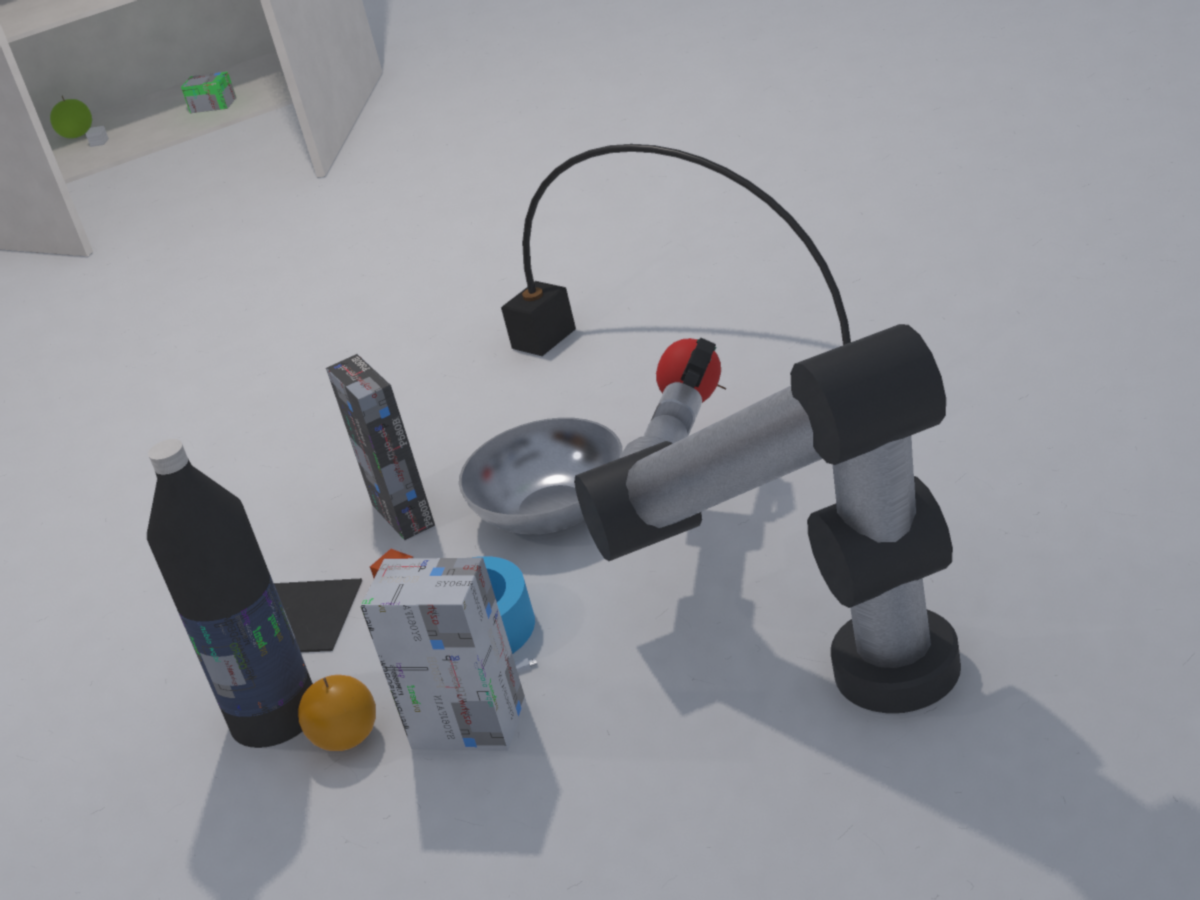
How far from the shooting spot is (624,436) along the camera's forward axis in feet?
6.333

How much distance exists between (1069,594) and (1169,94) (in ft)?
3.455

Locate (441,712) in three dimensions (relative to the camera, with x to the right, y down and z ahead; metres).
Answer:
(-0.140, 0.232, 1.538)

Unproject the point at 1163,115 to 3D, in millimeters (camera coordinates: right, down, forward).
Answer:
(747, -444, 2307)

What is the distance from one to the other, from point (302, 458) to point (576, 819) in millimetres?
720

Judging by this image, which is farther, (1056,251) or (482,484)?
(1056,251)

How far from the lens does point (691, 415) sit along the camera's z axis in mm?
1705

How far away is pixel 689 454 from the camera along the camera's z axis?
148.2cm

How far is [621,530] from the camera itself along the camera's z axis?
155.3cm

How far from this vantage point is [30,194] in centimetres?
260.6

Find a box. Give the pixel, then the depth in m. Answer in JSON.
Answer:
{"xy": [381, 445], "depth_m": 1.786}

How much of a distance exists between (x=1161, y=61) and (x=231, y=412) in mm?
1373

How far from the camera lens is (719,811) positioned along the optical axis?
1.438 metres

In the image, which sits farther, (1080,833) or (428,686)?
(428,686)

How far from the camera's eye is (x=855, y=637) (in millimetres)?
1501

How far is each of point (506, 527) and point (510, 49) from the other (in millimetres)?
1455

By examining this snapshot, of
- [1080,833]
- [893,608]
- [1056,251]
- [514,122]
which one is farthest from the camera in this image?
[514,122]

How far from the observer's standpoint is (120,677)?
1.752m
